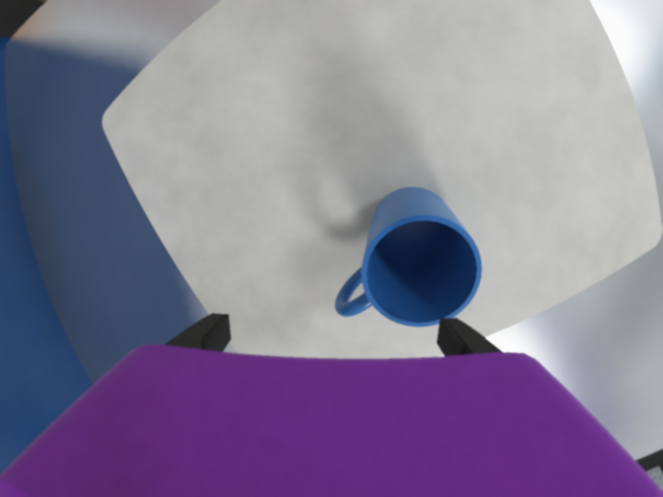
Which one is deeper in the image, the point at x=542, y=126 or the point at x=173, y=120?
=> point at x=173, y=120
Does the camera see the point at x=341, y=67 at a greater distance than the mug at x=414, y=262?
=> No.
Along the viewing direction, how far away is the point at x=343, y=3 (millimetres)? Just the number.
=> 203
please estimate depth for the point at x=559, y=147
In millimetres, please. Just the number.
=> 210
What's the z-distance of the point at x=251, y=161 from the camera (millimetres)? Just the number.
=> 260
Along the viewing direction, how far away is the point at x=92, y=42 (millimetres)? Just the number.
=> 241
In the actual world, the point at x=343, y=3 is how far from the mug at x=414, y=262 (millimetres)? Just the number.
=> 219
